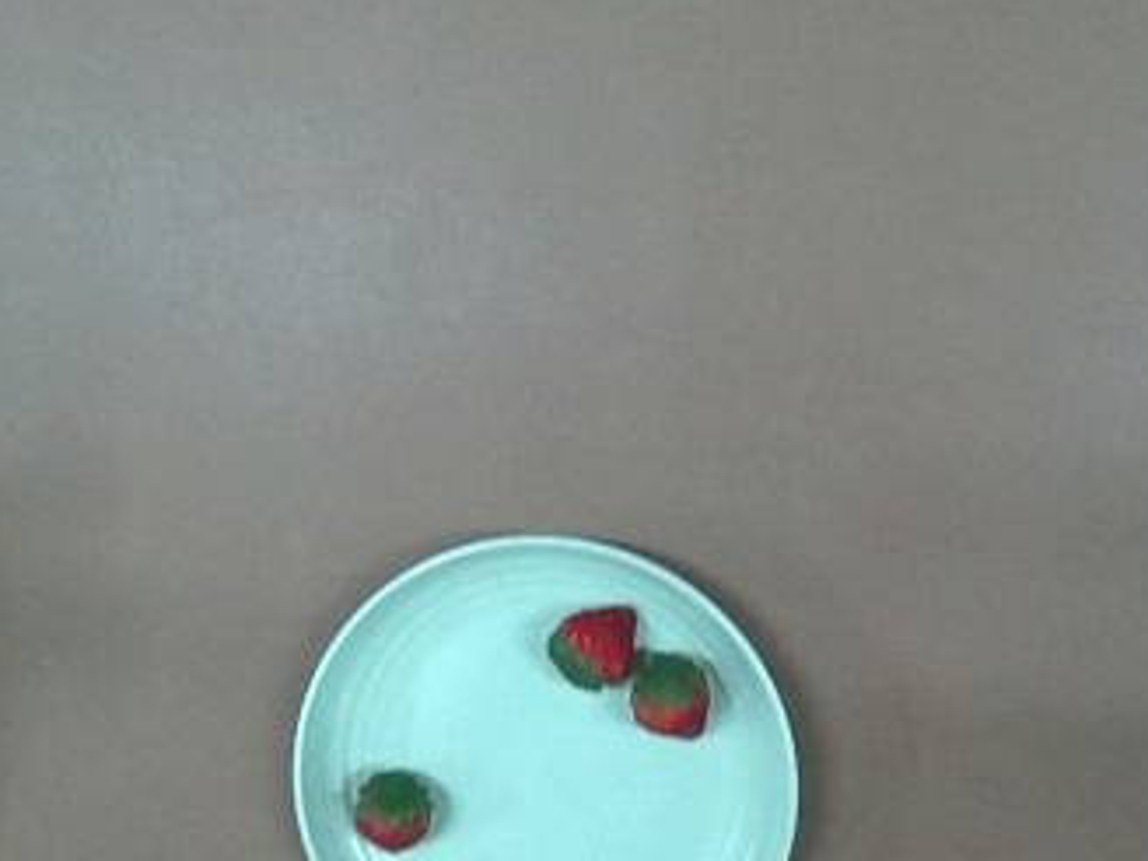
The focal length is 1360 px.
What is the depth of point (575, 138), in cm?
51.8
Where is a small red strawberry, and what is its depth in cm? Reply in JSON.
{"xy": [393, 799], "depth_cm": 53.8}
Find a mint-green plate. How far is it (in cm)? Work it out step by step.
Location: (603, 859)
Edge pixels: (295, 782), (796, 782)
Size in the image = 796 - 295 = 501 px
Physical size: about 19.8 cm
Depth = focal length * physical size / size in the image = 1360 * 19.8 / 501 = 53.7 cm
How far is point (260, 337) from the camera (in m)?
0.539
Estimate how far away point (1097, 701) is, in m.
0.534
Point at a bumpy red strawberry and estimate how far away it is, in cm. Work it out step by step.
Location: (593, 642)
Edge pixels: (547, 647), (635, 647)
Size in the image = 635 - 547 = 88 px
Physical size: about 3.4 cm
Depth = focal length * physical size / size in the image = 1360 * 3.4 / 88 = 52.5 cm
